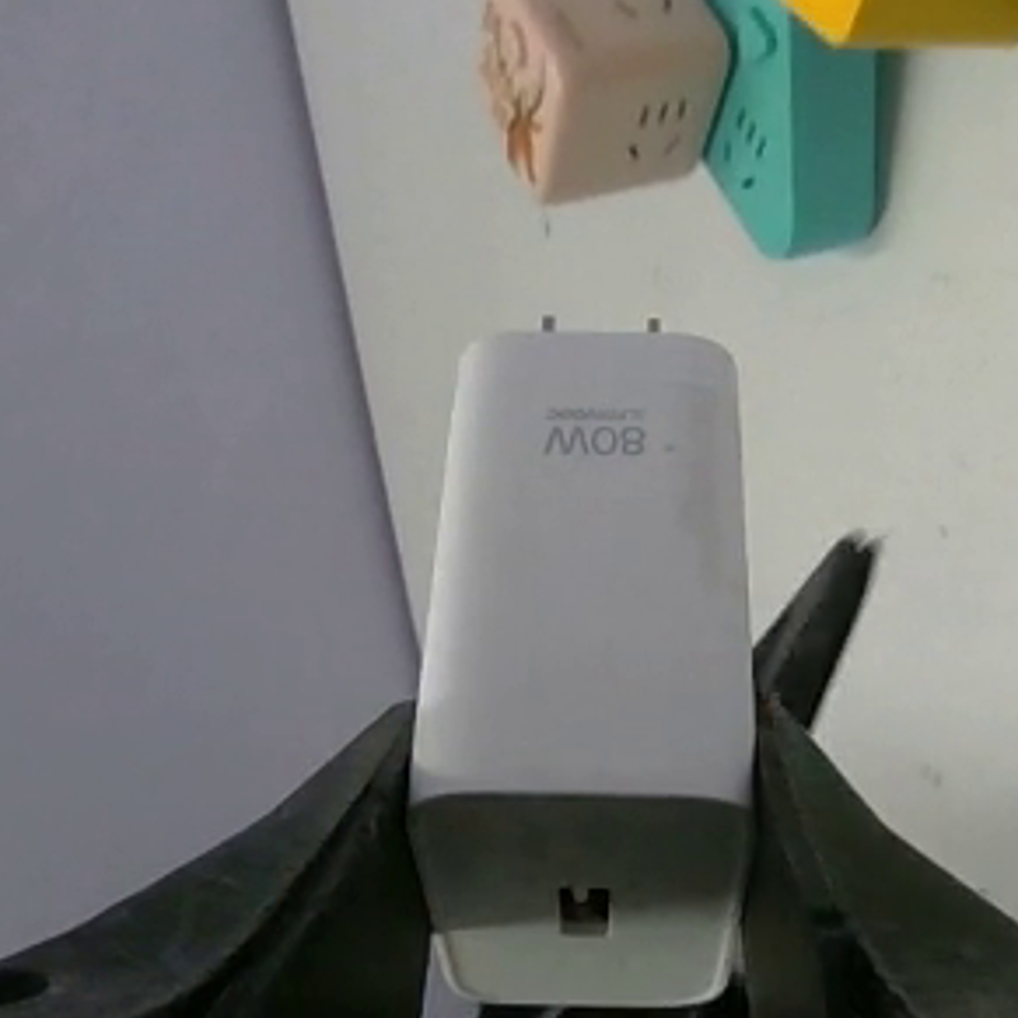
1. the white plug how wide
About 3cm
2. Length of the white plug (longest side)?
About 7cm
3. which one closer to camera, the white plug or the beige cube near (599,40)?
The white plug
